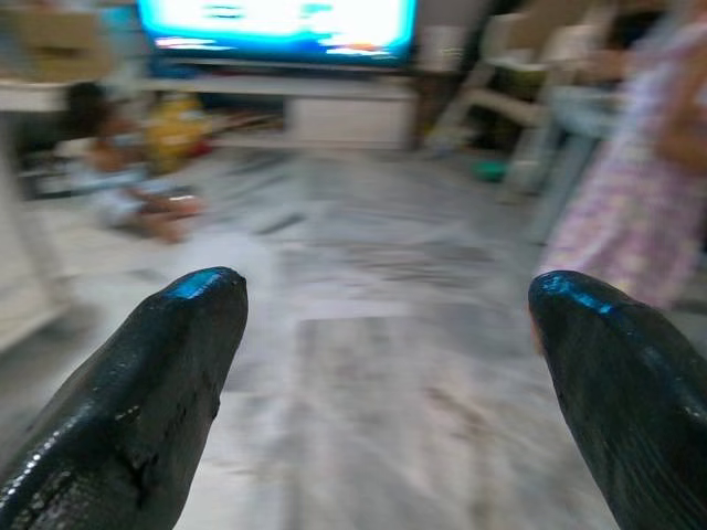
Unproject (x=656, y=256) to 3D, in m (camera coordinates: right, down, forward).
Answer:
(0.669, -0.011, 0.988)

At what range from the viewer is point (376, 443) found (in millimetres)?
951

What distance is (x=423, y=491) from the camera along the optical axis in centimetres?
87.9

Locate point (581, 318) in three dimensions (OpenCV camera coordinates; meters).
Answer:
(0.041, 0.010, 0.082)

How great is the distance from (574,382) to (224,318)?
6.8 centimetres

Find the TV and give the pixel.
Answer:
(281,25)

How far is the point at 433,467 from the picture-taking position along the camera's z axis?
3.015 feet

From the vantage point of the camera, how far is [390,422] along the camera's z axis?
3.259ft

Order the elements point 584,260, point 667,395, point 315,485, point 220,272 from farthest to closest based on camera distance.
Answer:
point 584,260 > point 315,485 > point 220,272 > point 667,395

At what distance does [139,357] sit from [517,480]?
1.017m

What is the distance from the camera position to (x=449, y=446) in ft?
3.138

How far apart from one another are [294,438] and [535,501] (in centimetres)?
49.6

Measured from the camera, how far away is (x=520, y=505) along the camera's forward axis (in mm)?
873

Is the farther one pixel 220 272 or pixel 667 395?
pixel 220 272

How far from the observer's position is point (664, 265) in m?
0.999

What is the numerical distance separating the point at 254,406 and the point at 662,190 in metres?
0.981

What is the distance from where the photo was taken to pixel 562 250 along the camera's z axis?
110.3 centimetres

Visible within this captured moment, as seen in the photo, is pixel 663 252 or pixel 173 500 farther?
pixel 663 252
